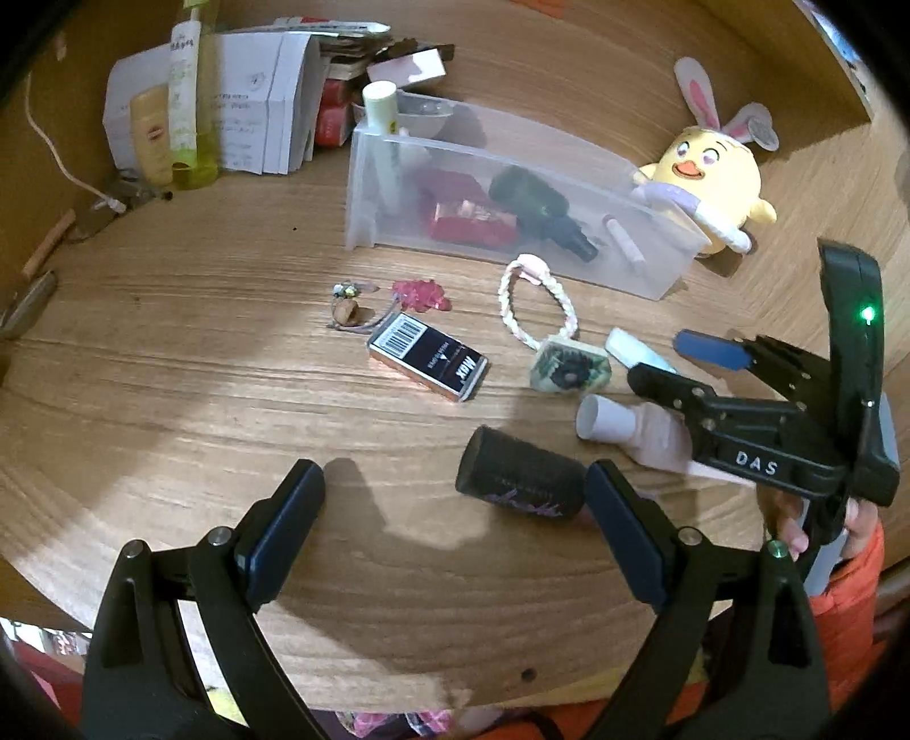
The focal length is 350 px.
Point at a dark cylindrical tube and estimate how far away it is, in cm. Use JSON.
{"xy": [520, 481], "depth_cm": 11.3}
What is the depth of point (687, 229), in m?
0.20
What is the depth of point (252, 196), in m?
0.22
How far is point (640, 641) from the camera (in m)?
0.10
